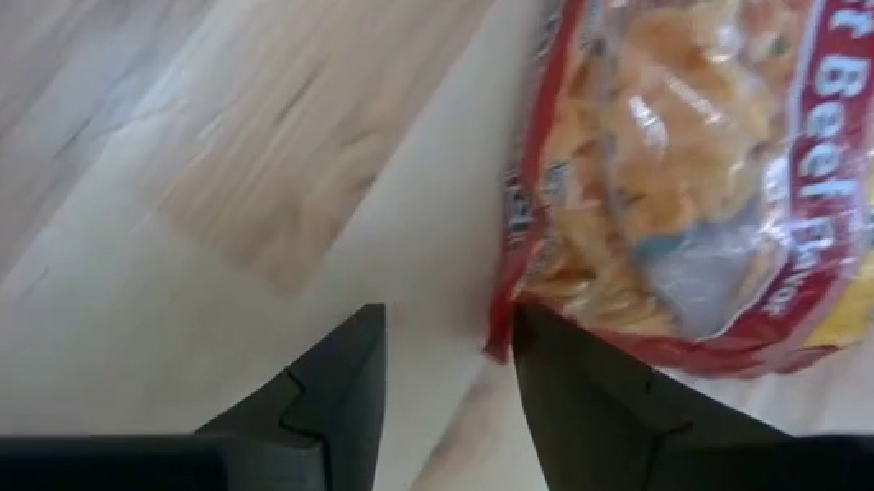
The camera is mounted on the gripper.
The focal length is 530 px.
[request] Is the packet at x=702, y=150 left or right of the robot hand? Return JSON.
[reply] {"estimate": "right"}
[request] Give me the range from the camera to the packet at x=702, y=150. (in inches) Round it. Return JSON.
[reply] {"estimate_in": 4}
